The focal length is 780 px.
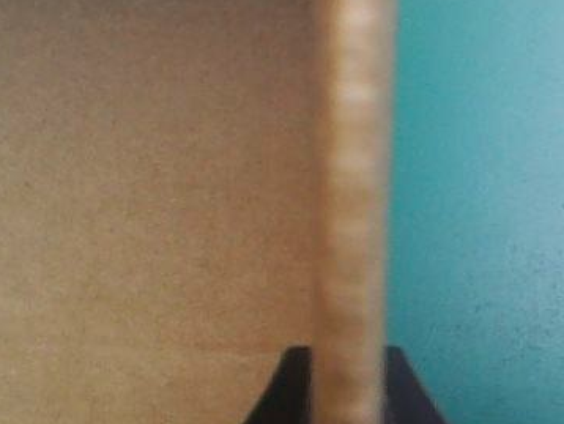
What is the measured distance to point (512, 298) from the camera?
0.401 meters

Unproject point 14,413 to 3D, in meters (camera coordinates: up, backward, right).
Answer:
(-0.039, -0.158, -0.052)

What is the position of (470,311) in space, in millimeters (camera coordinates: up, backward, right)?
(-53, -408, 100)

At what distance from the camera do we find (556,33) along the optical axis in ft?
1.452

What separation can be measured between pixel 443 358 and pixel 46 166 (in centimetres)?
30.0

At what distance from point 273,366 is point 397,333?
0.269 metres

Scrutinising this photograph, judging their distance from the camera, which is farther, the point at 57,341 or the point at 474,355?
the point at 474,355

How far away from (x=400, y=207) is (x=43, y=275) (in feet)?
1.038

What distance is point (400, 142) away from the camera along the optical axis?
46.2cm

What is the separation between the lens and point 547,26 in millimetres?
447

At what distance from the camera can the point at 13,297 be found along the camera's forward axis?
15.3 cm

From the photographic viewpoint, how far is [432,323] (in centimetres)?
41.5

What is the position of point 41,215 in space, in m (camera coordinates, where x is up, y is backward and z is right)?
(-0.001, -0.150, -0.045)

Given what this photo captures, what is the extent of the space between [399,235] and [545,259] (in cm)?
8.2

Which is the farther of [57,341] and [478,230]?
[478,230]

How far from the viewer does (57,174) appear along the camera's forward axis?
148 millimetres

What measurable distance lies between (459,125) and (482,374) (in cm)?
14.4

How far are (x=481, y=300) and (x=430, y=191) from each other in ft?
0.232

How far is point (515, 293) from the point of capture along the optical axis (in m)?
0.402

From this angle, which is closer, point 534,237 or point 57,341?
point 57,341

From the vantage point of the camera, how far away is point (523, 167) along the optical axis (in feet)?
1.388
